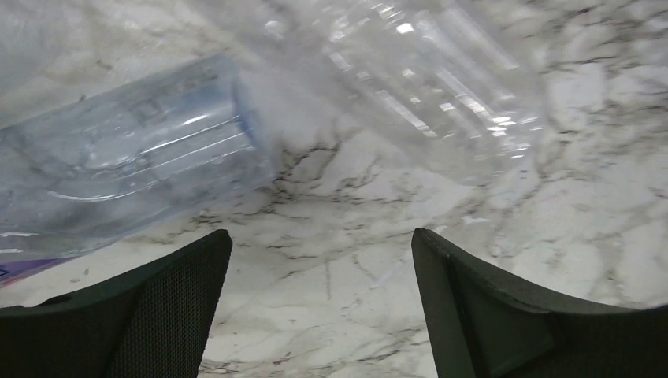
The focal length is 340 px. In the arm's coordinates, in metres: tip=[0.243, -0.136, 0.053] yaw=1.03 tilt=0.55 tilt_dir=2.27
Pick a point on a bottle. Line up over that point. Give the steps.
Bottle: at (151, 150)
Going straight down, the gripper lands at: (307, 198)
Offset right in the image ~ -0.075 m
Offset up in the image ~ 0.032 m
Image right, in the arm's axes = (cos(yaw), sin(yaw)) = (cos(1.03), sin(1.03)) = (0.515, 0.857)
Image up, in the arm's axes = (-sin(yaw), cos(yaw)) = (-0.857, 0.515)
Move = offset right * image right + offset up * image up = -0.075 * (0.515, 0.857) + 0.032 * (-0.857, 0.515) = (-0.066, -0.048) m
Goal = tip + move = (0.243, -0.136) + (-0.066, -0.048) = (0.177, -0.184) m
Distance to move = sqrt((-0.066)**2 + (-0.048)**2) = 0.082 m
Lined up before moving (within 0.02 m)? 0.082 >= 0.02, so no
